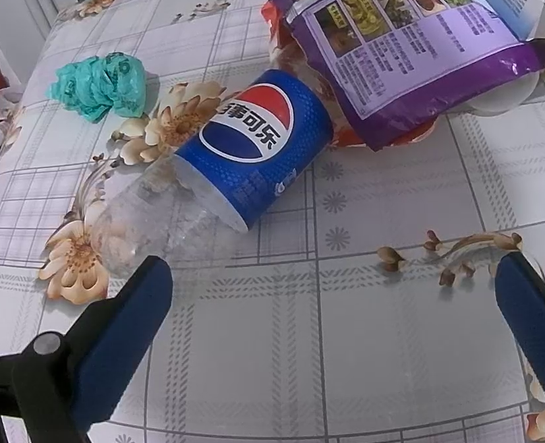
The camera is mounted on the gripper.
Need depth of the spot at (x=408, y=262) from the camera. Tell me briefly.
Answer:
The spot at (x=408, y=262) has a depth from the camera of 21.2 cm.
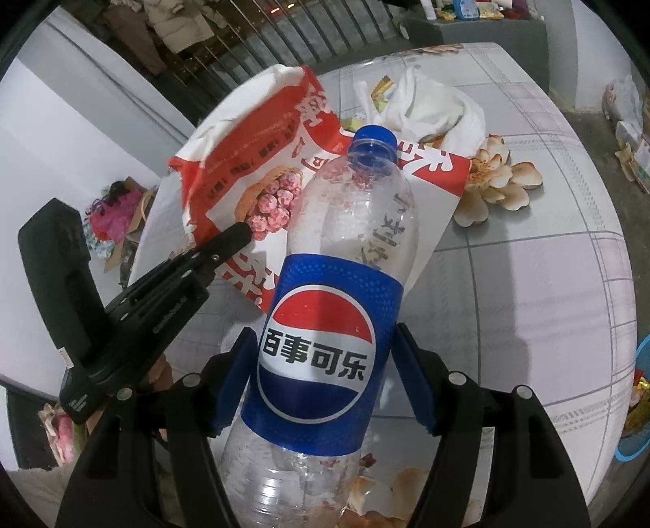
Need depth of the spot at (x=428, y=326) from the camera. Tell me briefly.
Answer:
The spot at (x=428, y=326) has a depth from the camera of 13.0 cm.
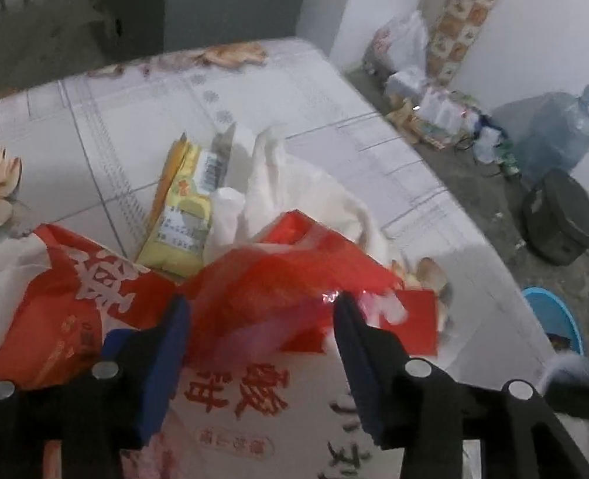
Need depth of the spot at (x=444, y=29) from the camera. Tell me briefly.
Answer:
The spot at (x=444, y=29) has a depth from the camera of 117.8 cm.
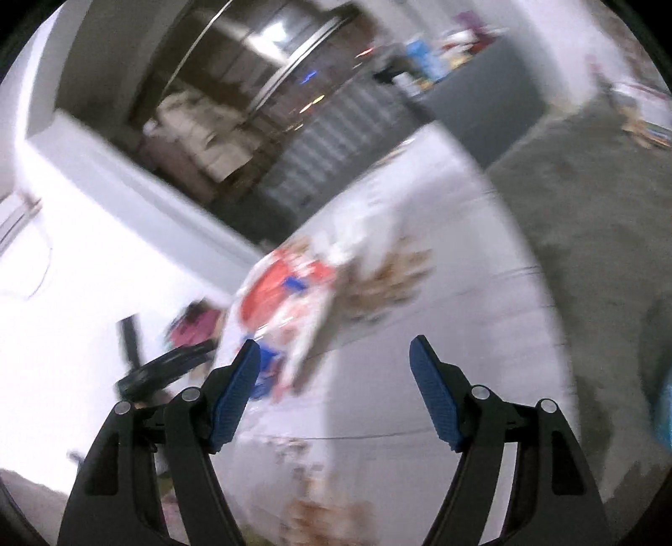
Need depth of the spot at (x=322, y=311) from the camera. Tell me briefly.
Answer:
The spot at (x=322, y=311) has a depth from the camera of 31.0 cm.
